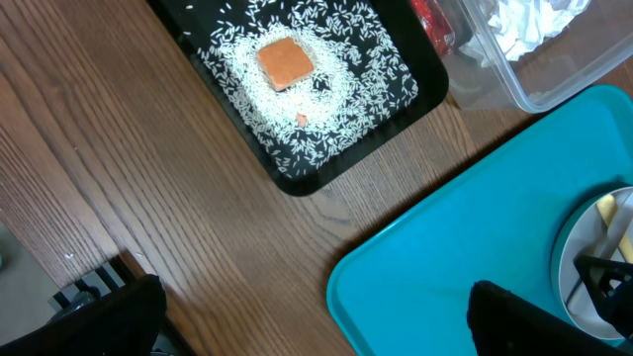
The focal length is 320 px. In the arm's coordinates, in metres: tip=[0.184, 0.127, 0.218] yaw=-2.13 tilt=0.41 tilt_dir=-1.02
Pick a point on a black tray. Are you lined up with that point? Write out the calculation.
Black tray: at (181, 20)
Where the gripper would land: (273, 191)
Offset right in the image ~ -0.081 m
Offset up in the image ~ 0.156 m
Image right, in the arm's axes = (cos(yaw), sin(yaw)) = (cos(-2.13), sin(-2.13)) = (-0.531, -0.848)
Image up, in the arm's axes = (-sin(yaw), cos(yaw)) = (0.848, -0.531)
Move = offset right * image right + offset up * image up = -0.081 * (-0.531, -0.848) + 0.156 * (0.848, -0.531) = (0.175, -0.014) m
Goal = tip + move = (0.184, 0.127) + (0.175, -0.014) = (0.359, 0.113) m
Length of the move = sqrt(0.175**2 + (-0.014)**2) = 0.176 m
Lined up (within 0.02 m)? 0.176 >= 0.02, so no
